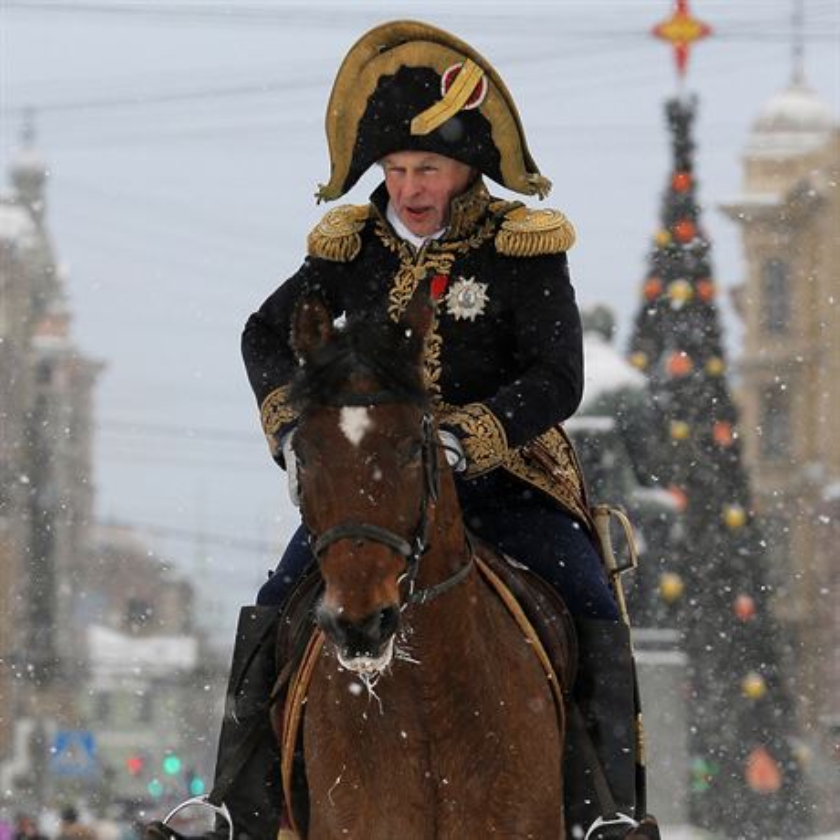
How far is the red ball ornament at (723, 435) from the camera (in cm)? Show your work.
Edges: (723, 420), (723, 447)
True size ~ 31.6 cm
Apparent size = 447 - 420 = 27 px
Focal length ~ 2820 px
Depth = focal length * true size / apparent size = 2820 * 31.6 / 27 = 3300.4 cm
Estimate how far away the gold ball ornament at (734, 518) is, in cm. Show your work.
Edges: (734, 503), (734, 530)
True size ~ 32.3 cm
Apparent size = 530 - 503 = 27 px
Depth = focal length * true size / apparent size = 2820 * 32.3 / 27 = 3373.6 cm
